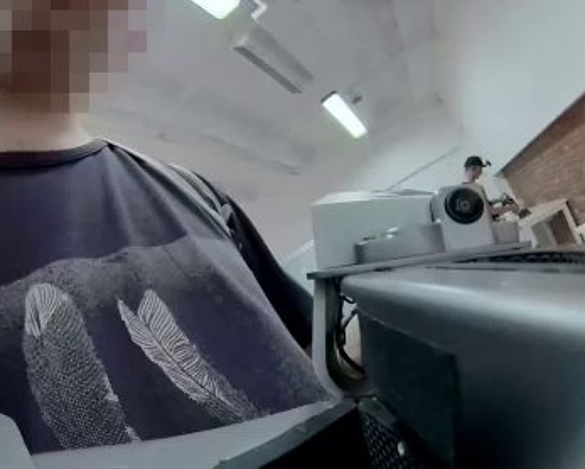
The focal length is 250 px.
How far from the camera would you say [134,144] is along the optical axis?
115.66 inches

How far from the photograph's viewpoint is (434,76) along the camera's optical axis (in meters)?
3.210

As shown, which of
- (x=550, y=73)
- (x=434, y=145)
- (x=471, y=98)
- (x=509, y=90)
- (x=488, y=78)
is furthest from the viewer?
(x=434, y=145)

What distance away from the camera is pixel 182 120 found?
3.027m

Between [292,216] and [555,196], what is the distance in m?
3.986

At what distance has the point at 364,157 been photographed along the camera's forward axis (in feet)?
14.302

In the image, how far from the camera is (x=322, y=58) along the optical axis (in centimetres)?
255.2

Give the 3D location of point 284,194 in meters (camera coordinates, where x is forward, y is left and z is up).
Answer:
(4.915, 0.166, 0.749)

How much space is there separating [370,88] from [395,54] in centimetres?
58.1

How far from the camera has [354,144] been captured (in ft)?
14.518

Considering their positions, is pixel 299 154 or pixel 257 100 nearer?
pixel 257 100

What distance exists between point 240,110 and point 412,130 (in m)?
2.713

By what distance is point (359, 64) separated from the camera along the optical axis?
277.9 centimetres

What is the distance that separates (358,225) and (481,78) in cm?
322.0

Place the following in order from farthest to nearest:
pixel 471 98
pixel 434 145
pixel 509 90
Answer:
pixel 434 145, pixel 471 98, pixel 509 90

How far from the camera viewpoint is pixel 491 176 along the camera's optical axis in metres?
3.197

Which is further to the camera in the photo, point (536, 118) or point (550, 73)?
point (536, 118)

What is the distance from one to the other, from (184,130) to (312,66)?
1701 millimetres

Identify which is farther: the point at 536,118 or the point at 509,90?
the point at 509,90

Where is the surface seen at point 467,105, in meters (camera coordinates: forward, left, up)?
(2.853, -2.272, 1.894)

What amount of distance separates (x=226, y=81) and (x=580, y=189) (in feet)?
12.122

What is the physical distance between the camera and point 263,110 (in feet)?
10.986

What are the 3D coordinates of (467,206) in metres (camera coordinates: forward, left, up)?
(0.107, -0.085, 0.017)
